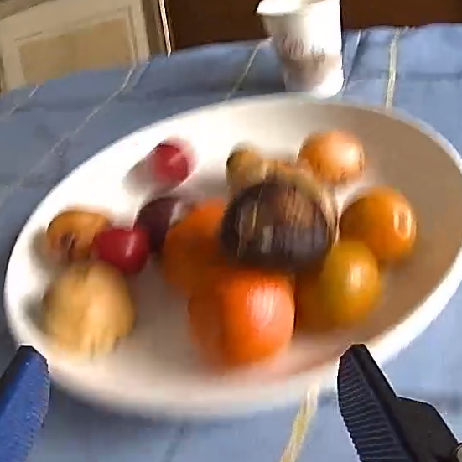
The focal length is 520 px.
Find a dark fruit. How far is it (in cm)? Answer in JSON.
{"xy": [124, 249], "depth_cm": 25.6}
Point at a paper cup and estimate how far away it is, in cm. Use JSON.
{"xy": [301, 22], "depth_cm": 39.5}
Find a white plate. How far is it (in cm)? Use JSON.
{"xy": [157, 374], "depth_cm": 22.4}
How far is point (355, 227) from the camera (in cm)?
22.5
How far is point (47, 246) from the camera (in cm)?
28.9
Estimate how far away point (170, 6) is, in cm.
128.9
